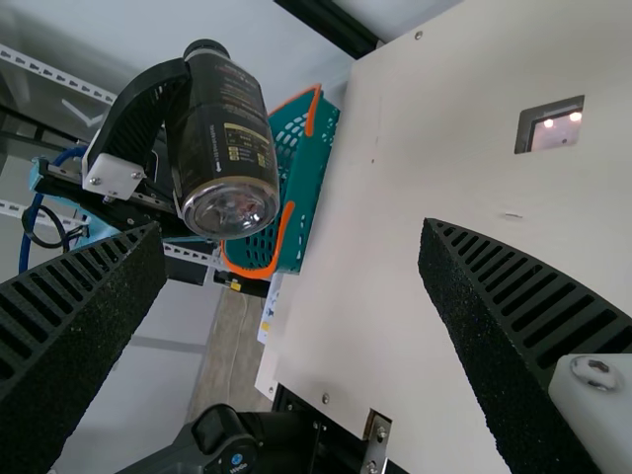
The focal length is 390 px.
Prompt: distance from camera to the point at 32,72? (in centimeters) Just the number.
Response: 102.1

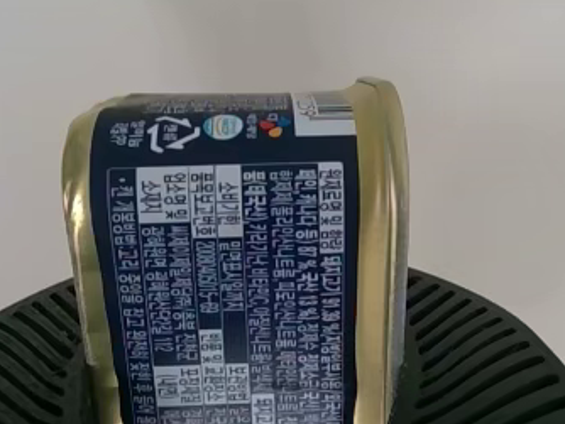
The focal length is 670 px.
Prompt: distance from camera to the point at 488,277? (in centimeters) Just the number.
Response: 24.5

